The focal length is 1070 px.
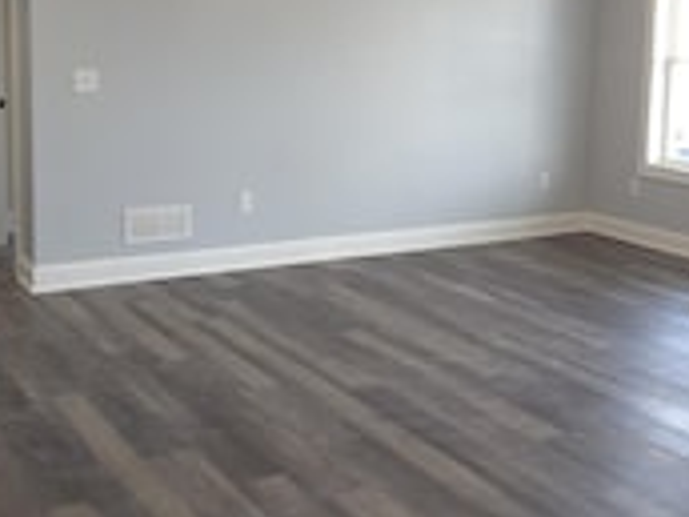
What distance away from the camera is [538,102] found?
7236 mm

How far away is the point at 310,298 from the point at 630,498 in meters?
2.58

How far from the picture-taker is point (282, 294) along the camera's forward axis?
18.9 feet

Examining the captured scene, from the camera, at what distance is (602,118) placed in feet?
24.2

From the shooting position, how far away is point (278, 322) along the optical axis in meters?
5.26

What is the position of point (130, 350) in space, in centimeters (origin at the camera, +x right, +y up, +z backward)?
(-94, -39, -486)

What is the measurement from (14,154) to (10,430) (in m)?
2.68

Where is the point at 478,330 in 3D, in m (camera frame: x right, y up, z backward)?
(0.66, -0.33, -5.16)

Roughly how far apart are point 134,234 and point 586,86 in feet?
11.1

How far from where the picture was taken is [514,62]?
7053 mm

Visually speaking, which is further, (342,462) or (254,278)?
(254,278)

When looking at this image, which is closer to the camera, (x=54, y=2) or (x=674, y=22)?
(x=54, y=2)

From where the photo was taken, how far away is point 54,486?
3.49 m

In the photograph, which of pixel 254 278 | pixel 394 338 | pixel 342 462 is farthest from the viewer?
pixel 254 278

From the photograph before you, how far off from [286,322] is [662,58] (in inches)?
131

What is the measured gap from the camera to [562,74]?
23.9 feet

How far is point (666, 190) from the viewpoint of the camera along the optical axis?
694 centimetres

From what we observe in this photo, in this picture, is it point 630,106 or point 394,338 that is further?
point 630,106

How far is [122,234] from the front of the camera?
19.7ft

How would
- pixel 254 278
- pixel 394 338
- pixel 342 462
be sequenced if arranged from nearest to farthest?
1. pixel 342 462
2. pixel 394 338
3. pixel 254 278

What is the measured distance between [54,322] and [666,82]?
4.17 metres

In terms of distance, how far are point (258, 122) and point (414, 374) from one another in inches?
89.0

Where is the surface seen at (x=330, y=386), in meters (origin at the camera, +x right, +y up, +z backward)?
(-0.05, -0.50, -4.39)
